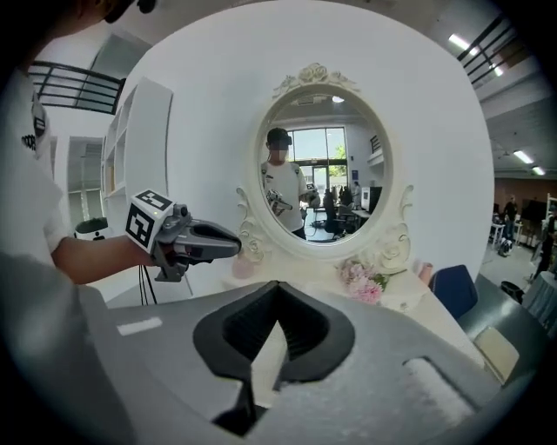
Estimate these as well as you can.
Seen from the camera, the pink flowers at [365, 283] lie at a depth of twenty-eight centimetres.
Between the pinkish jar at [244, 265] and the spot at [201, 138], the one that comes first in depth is the pinkish jar at [244, 265].
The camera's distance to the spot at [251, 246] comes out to forty-nine centimetres.
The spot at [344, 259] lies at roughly forty-two centimetres from the camera.
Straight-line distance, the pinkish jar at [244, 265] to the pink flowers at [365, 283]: thirty-eight centimetres.
